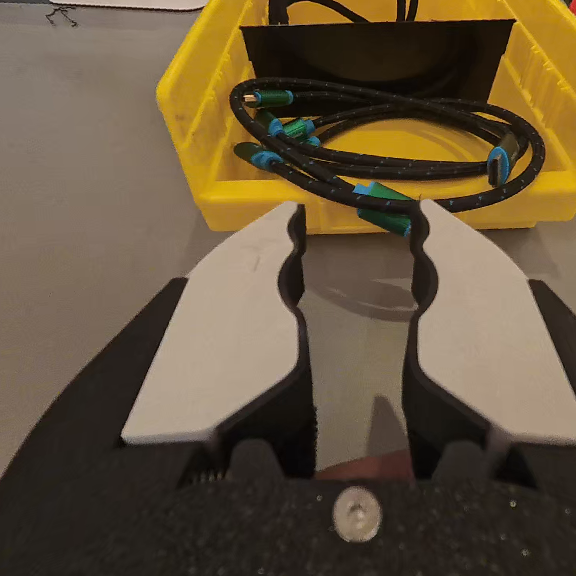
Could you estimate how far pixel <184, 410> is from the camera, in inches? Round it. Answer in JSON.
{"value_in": 3}
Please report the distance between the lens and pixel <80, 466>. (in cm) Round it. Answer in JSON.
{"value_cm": 7}
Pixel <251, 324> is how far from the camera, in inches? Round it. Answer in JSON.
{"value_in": 3}
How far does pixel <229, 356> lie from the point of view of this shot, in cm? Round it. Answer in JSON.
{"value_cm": 8}
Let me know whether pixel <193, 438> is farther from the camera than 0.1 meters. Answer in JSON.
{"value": false}
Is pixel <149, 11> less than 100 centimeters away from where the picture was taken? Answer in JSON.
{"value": true}
